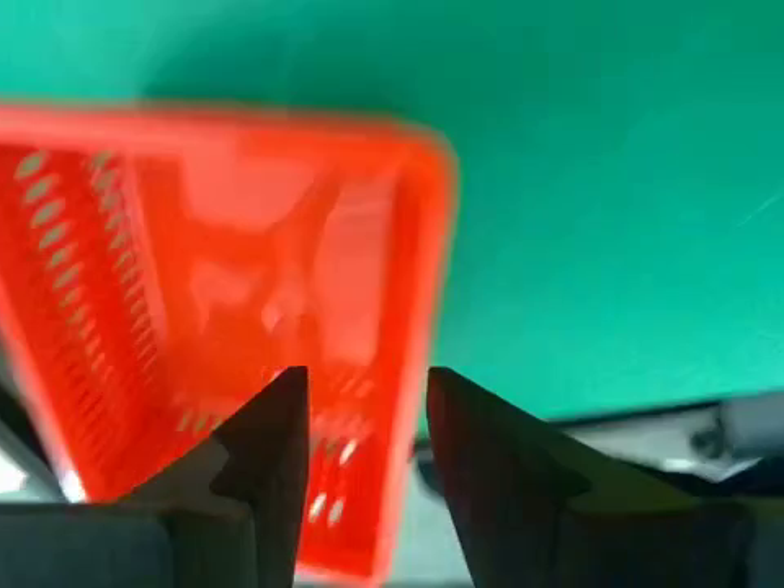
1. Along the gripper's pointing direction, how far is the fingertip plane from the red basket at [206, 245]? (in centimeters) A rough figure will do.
~8 centimeters
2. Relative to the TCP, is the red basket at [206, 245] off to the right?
nope
